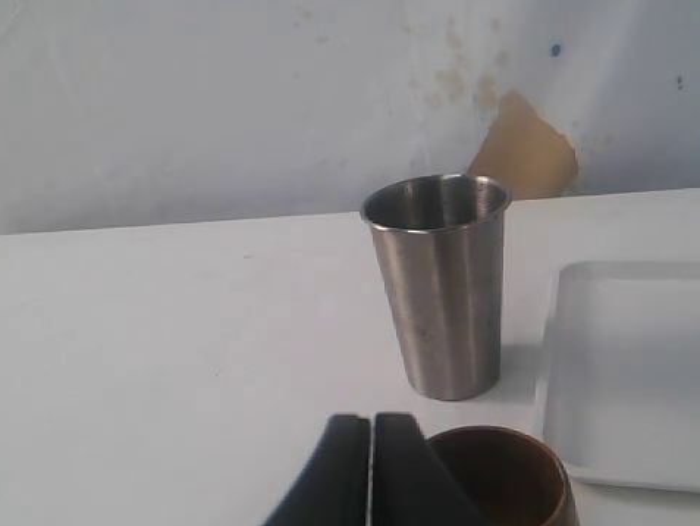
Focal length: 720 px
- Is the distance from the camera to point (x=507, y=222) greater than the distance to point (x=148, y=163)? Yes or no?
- no
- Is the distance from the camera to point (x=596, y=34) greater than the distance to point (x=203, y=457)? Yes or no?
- yes
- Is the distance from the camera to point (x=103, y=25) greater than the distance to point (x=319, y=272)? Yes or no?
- yes
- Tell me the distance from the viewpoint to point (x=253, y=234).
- Its depth is about 72.1 cm.
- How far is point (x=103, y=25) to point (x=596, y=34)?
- Close to 48.6 cm.
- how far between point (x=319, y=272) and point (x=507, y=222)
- ~18.2 cm
